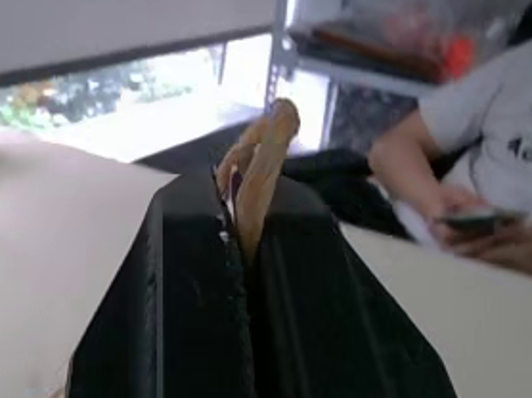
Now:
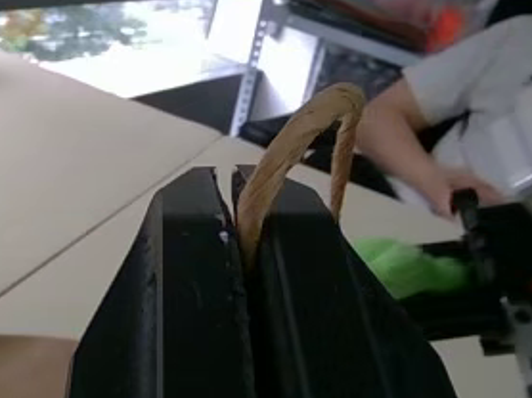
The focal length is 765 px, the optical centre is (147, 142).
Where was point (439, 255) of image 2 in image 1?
moved
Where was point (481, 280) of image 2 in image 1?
moved
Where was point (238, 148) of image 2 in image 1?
hidden
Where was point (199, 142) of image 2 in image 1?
hidden
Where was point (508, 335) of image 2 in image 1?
moved
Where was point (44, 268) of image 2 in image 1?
hidden
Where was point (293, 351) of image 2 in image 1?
on the gripper
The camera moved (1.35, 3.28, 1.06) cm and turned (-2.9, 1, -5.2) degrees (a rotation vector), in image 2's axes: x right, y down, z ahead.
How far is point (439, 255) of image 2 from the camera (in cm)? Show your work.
Same point in image 1: it moved, so can't triangulate
Estimated depth ≈ 30.5 cm
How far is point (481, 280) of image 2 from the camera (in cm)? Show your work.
Same point in image 1: it moved, so can't triangulate
Estimated depth ≈ 29.1 cm
